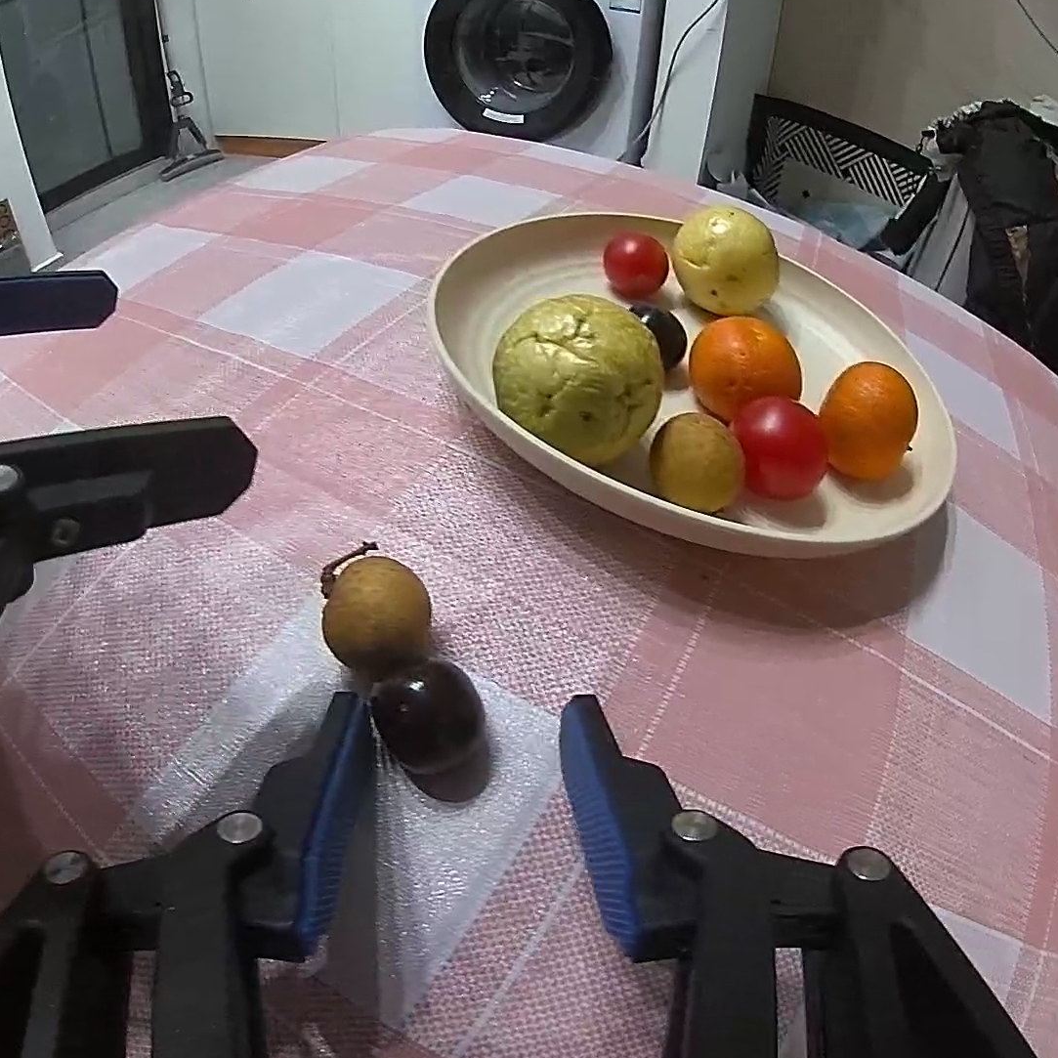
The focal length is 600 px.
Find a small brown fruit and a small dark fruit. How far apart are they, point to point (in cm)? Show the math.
Small brown fruit: at (378, 604), depth ≈ 12.1 cm
Small dark fruit: at (427, 710), depth ≈ 11.1 cm
Offset in the image plane ≈ 2.2 cm
Depth offset = 12.1 - 11.1 = 1.0 cm
Total distance = √(offset in the image plane² + depth offset²) = √(2.2² + 1.0²) = 2.4 cm
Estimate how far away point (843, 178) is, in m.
1.105
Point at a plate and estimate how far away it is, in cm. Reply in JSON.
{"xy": [530, 260], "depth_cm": 23.1}
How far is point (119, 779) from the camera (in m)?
0.118
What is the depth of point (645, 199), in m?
0.324
